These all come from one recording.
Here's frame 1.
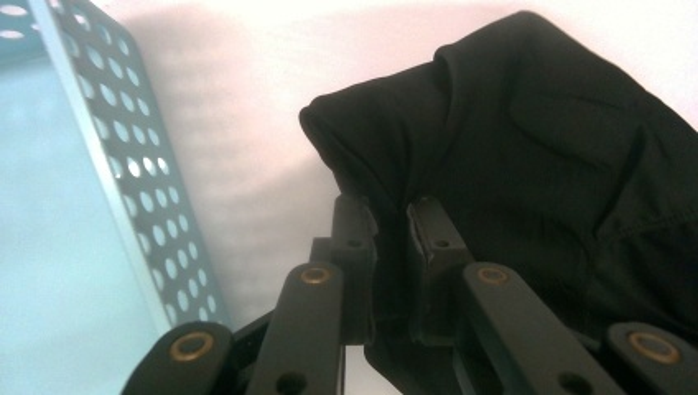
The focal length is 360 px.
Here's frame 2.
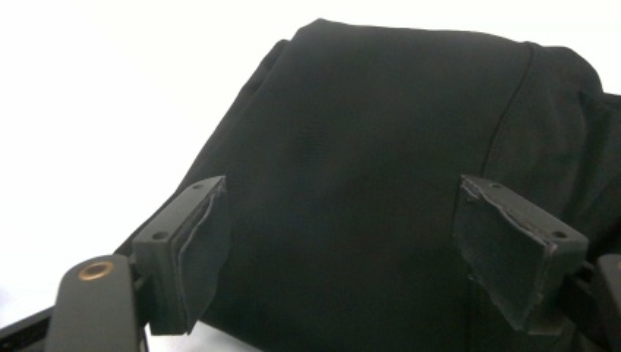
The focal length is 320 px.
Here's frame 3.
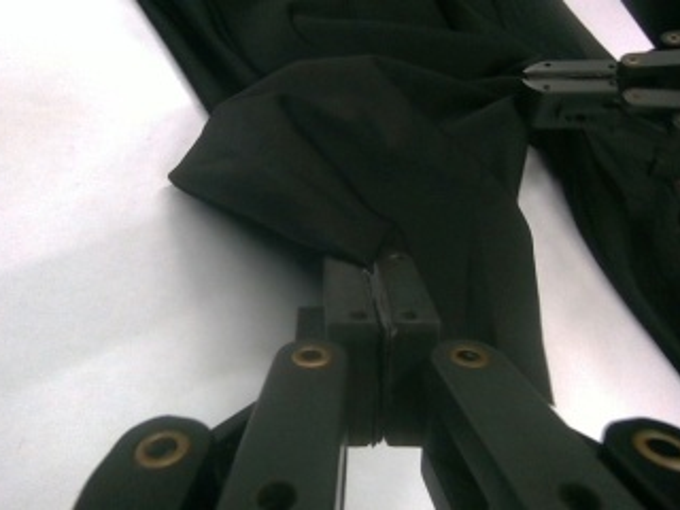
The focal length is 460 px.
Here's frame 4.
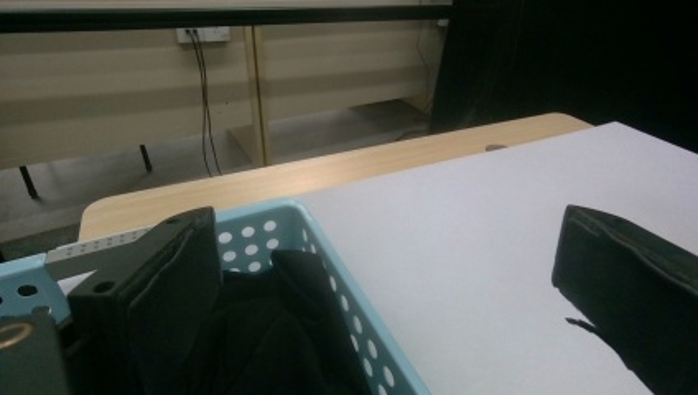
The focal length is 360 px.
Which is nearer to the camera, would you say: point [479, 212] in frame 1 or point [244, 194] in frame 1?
point [479, 212] in frame 1
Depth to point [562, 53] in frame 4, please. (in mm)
1184 mm
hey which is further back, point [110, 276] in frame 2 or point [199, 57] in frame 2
point [199, 57] in frame 2
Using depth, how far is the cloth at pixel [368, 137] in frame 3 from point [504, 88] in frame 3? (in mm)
112 mm
